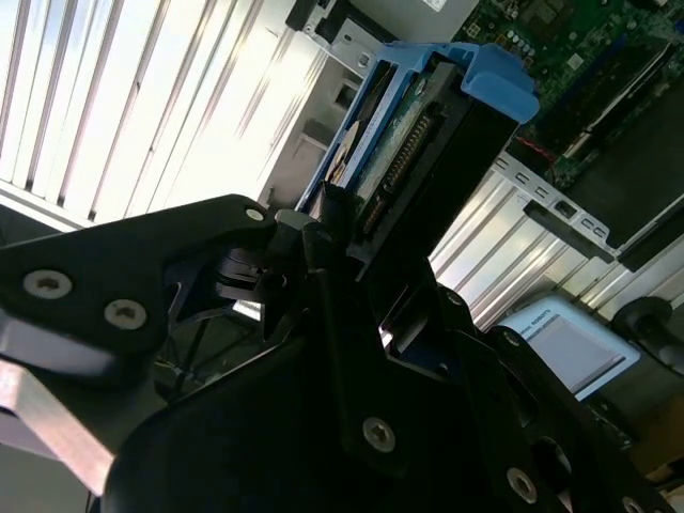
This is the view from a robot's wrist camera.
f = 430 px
the surface at (x=642, y=415) ↔ the surface at (x=587, y=275) distance - 193.8 cm
measured depth of the surface at (x=642, y=415) - 200.4 cm
closer: the surface at (x=26, y=97) or the surface at (x=330, y=377) - the surface at (x=330, y=377)
